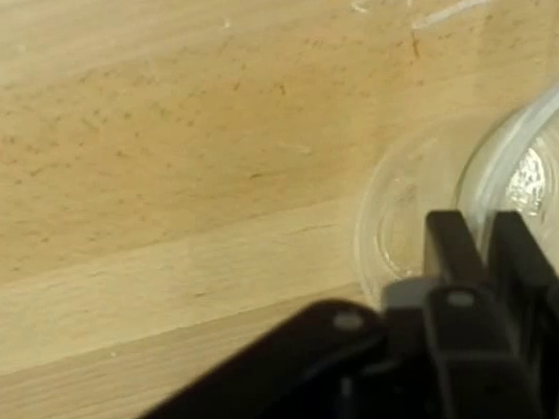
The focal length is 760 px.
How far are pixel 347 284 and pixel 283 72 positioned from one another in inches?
4.22

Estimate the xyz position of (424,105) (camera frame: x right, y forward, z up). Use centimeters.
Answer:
(7.1, 36.9, 5.1)

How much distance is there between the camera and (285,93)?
1.211 ft

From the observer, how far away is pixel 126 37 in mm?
368

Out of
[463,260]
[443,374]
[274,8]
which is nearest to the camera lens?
[443,374]

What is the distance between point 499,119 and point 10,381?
26.9 cm

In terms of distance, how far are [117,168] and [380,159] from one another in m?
0.125

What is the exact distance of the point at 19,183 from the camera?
37.4cm

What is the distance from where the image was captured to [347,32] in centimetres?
36.7

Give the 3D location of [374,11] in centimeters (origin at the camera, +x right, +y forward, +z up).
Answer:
(4.6, 36.6, 9.4)

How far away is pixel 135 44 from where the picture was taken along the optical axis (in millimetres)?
368

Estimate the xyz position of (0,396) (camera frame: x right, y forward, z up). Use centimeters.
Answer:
(-13.3, 38.3, -9.1)

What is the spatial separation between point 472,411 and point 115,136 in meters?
0.305

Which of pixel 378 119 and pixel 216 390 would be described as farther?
pixel 378 119

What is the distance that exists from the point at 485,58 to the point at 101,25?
7.15 inches

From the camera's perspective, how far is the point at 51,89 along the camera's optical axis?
370 mm

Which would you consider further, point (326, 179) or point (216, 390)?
point (326, 179)

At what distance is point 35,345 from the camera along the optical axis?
1.248ft

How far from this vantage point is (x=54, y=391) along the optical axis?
38.2 cm

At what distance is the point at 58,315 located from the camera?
14.92 inches

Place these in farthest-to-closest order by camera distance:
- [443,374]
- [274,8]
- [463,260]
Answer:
[274,8] > [463,260] > [443,374]

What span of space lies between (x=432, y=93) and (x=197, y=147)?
0.116 m

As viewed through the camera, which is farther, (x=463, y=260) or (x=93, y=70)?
(x=93, y=70)
